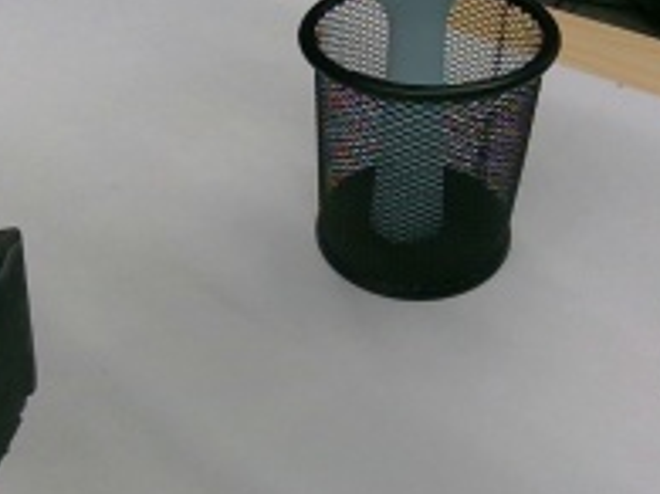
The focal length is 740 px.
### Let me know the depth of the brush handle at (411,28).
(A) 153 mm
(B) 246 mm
B

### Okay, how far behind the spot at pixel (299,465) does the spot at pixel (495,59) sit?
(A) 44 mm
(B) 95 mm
A

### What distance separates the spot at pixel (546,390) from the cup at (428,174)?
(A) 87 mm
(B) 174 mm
A

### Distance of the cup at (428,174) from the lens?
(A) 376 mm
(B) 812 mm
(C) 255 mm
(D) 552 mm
C

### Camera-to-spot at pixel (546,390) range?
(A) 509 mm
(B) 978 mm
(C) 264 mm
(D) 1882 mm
C

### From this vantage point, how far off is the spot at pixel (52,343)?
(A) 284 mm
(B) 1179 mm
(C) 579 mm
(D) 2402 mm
A

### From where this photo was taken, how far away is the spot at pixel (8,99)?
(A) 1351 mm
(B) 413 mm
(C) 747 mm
B

